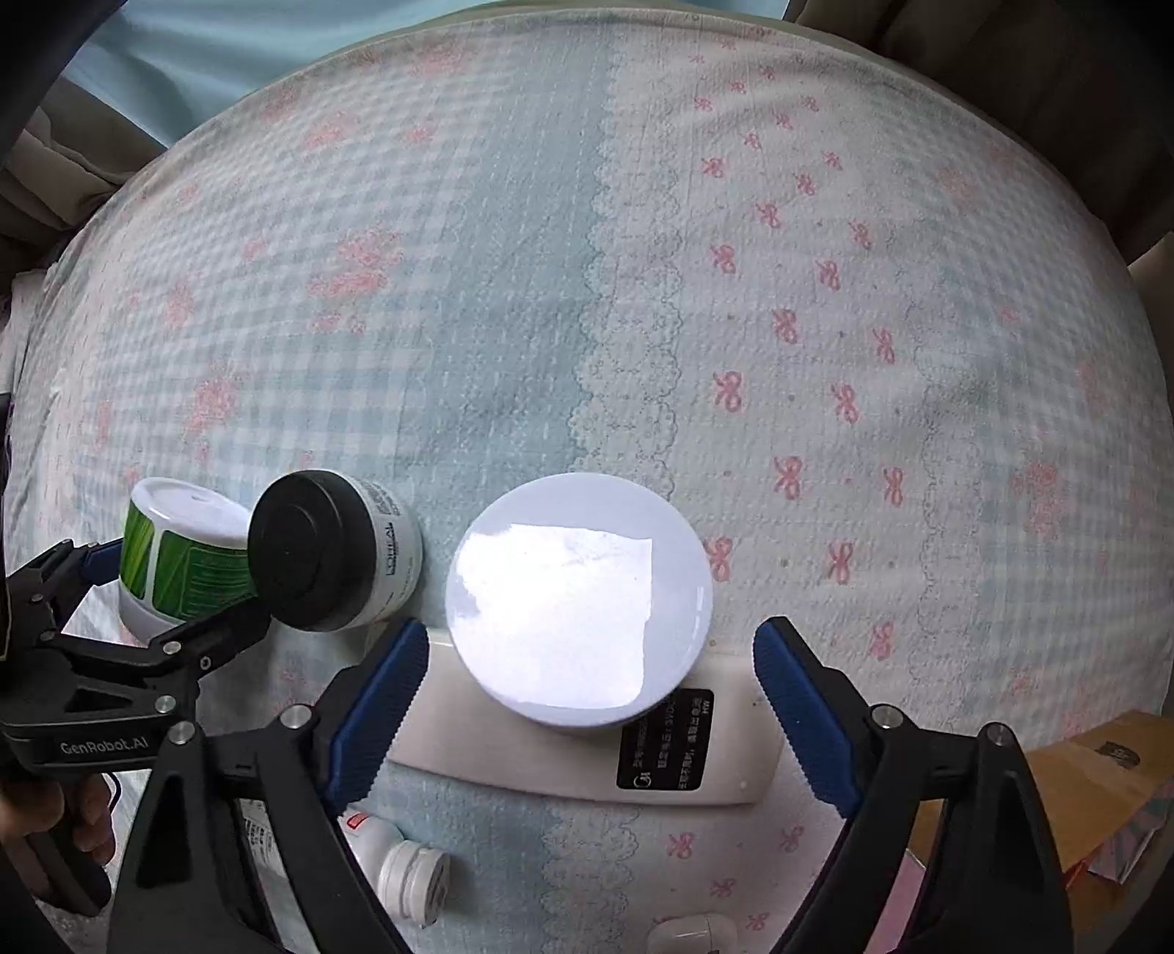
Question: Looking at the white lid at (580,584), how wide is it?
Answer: 6.6 cm

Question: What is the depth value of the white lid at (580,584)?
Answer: 10.6 cm

